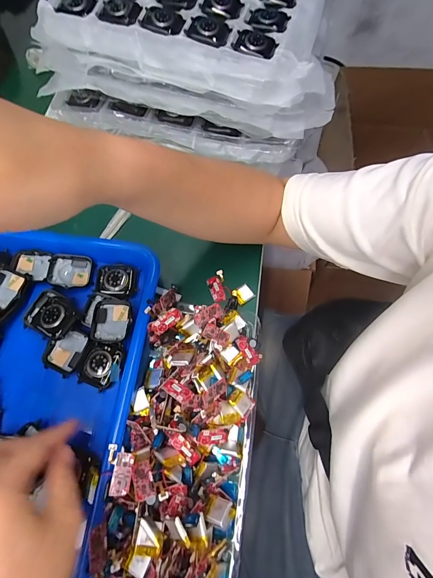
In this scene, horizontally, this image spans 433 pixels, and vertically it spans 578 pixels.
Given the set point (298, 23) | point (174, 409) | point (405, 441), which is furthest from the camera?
point (298, 23)

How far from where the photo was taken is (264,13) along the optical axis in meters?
0.34

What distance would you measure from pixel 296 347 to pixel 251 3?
0.42 meters

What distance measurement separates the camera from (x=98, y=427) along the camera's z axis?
28.0cm

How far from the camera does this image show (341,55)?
35.84 inches

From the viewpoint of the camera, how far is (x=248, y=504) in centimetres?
43.5

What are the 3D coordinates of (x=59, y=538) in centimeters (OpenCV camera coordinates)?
(-8.6, 13.7, 17.0)

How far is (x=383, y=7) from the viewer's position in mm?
758

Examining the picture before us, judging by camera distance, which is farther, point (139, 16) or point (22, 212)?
point (139, 16)

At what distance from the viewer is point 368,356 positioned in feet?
0.93

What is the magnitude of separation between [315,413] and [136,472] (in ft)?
0.82

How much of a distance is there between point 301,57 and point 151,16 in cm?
17.0

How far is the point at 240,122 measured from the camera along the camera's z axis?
371 millimetres

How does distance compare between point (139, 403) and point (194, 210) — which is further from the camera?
point (139, 403)

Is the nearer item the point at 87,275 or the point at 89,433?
the point at 89,433

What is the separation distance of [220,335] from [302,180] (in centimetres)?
16.7

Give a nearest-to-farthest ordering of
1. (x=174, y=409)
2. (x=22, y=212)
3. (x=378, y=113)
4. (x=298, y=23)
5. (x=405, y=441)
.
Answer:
(x=22, y=212) → (x=405, y=441) → (x=174, y=409) → (x=298, y=23) → (x=378, y=113)

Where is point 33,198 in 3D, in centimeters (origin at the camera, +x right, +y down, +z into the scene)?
(-7.7, -3.8, 12.9)

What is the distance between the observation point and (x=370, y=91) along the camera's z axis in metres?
0.76

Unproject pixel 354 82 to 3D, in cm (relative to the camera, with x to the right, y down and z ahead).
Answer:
(32.7, -48.9, 73.3)

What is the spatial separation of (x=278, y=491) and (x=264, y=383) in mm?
151

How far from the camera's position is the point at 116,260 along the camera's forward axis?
33.8 cm

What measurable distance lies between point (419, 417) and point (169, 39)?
0.43m
